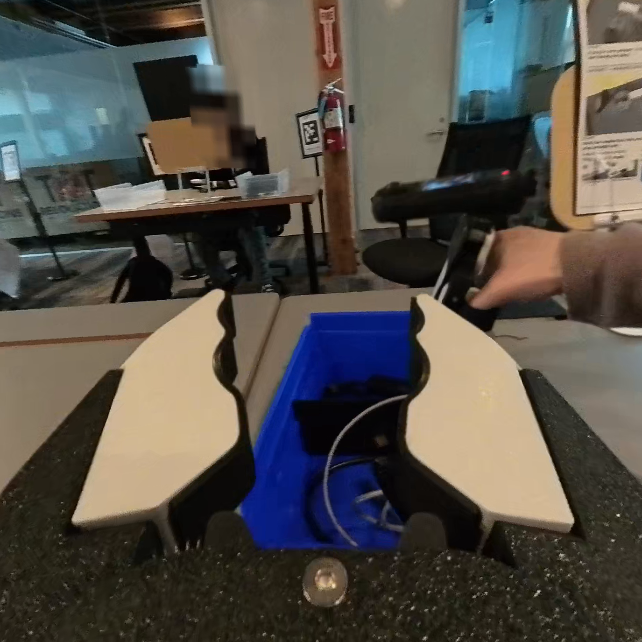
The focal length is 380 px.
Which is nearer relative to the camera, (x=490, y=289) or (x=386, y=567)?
(x=386, y=567)

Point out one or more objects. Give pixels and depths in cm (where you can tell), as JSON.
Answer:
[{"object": "wooden board", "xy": [564, 145], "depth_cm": 55.0}, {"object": "grey cable", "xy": [342, 432]}]

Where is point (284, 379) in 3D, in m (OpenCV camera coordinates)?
(-0.035, 0.058, 0.372)

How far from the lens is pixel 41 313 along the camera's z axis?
846 millimetres

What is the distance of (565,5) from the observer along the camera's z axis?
3.400m

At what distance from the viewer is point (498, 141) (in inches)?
64.00

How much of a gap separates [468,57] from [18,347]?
410.8 cm

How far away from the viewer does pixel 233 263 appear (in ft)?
10.003

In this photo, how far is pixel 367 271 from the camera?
2930 mm

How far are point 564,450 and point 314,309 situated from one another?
0.693 meters

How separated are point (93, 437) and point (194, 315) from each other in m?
0.044

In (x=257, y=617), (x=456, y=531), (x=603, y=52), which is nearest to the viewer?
(x=257, y=617)

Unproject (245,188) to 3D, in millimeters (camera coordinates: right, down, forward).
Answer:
(-367, -644, 1850)

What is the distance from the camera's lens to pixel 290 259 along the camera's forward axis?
11.285 ft

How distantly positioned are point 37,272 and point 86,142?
1433 mm

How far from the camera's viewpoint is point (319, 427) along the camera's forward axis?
0.392m

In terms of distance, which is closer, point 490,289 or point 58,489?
point 58,489

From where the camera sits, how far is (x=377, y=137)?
369.1cm
